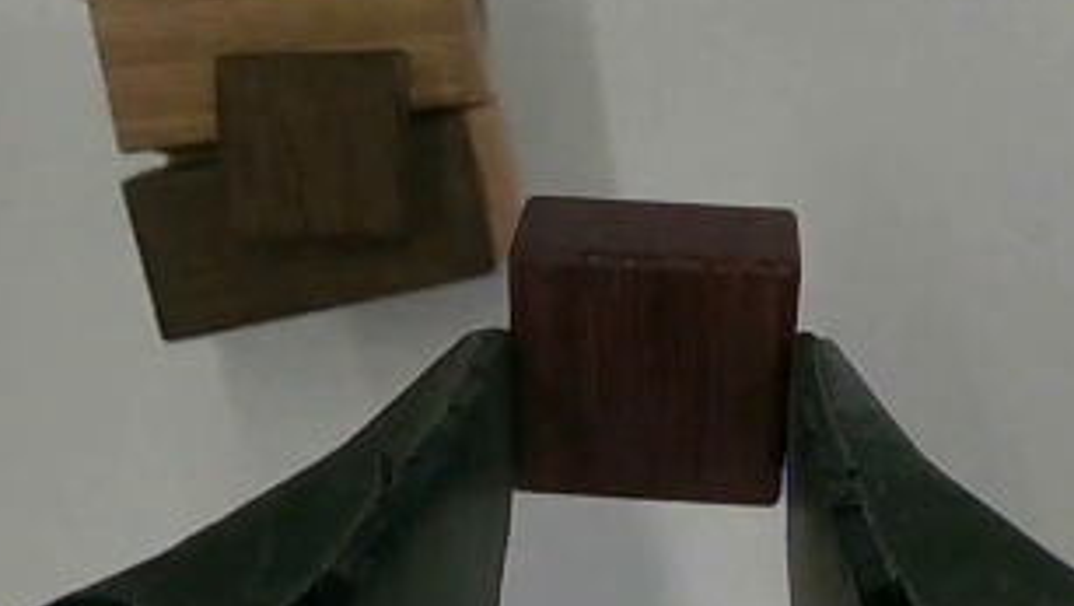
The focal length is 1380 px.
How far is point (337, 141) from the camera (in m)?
0.231
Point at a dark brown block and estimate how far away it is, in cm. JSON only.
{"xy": [652, 313], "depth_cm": 14.4}
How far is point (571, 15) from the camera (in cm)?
31.3
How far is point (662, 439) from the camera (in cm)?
14.9
